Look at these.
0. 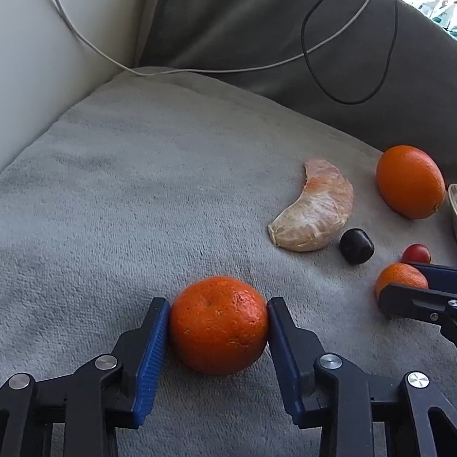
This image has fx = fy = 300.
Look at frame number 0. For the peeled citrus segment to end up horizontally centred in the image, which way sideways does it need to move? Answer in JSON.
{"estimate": "left"}
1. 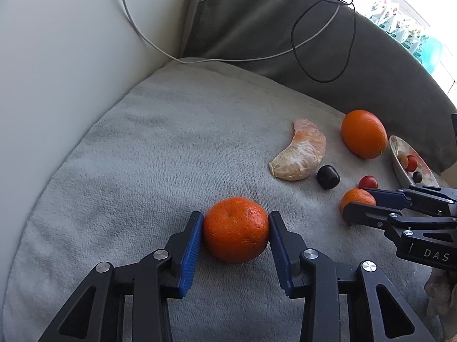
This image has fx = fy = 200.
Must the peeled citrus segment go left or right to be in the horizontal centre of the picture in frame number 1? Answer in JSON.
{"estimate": "left"}
